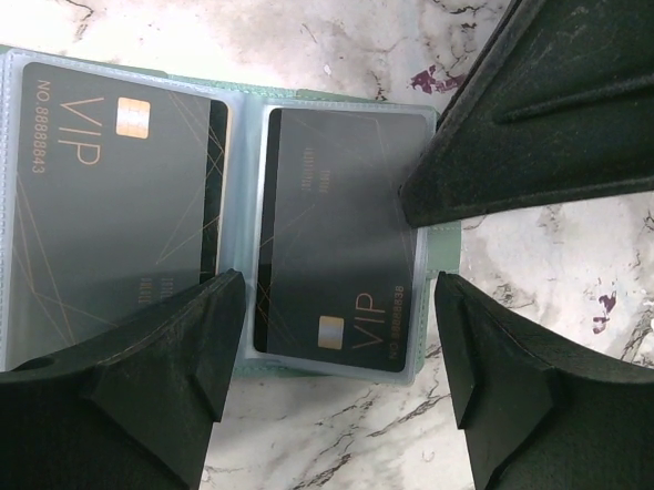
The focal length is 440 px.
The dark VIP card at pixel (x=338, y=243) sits fifteen centimetres from the camera.
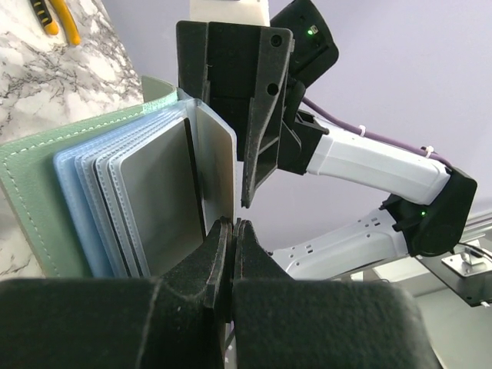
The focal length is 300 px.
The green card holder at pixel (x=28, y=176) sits nine centimetres from the camera.
